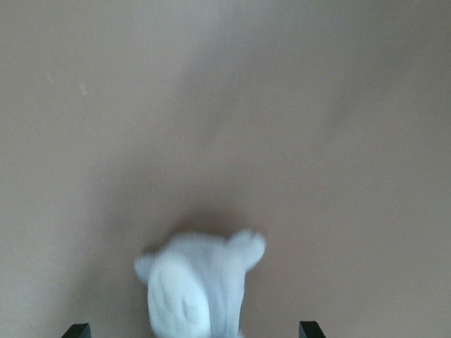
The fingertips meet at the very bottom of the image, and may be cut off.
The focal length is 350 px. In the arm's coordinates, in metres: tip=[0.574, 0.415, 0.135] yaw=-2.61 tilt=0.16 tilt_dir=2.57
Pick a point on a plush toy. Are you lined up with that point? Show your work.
Plush toy: at (194, 276)
Spot straight below the gripper: (192, 230)
Offset right in the picture ≈ 0.000 m
Offset up in the picture ≈ -0.009 m
Picture right, in the arm's axes = (cos(yaw), sin(yaw)) = (cos(-2.61), sin(-2.61)) = (-0.862, -0.507)
Picture up, in the arm's axes = (-sin(yaw), cos(yaw)) = (0.507, -0.862)
Move = offset right × picture right + offset up × picture up = 0.000 × (-0.862, -0.507) + (-0.009) × (0.507, -0.862) = (-0.005, 0.008) m
Target = tip + move = (0.574, 0.415) + (-0.005, 0.008) = (0.569, 0.423) m
Distance to move = √((-0.005)² + 0.008²) = 0.009 m
Lined up (within 0.02 m)? 0.009 < 0.02, so yes
